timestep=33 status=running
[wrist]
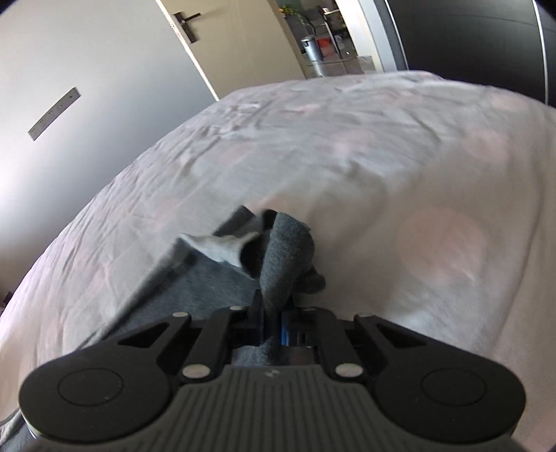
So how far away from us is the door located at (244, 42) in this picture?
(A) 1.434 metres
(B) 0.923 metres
A

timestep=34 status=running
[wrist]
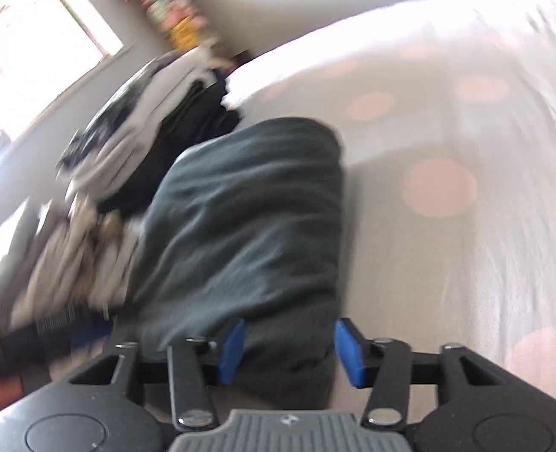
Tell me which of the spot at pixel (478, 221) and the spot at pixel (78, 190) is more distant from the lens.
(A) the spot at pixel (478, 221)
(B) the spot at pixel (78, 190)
B

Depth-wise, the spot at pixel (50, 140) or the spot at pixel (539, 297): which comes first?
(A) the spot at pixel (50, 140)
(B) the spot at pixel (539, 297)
B

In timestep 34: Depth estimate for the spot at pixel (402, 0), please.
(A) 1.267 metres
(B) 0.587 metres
A

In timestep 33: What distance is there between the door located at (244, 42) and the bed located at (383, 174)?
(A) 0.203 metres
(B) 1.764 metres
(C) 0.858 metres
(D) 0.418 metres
B

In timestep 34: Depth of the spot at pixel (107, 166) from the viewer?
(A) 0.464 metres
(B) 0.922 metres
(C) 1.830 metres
A

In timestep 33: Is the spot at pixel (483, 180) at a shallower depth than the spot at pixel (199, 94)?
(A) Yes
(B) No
A

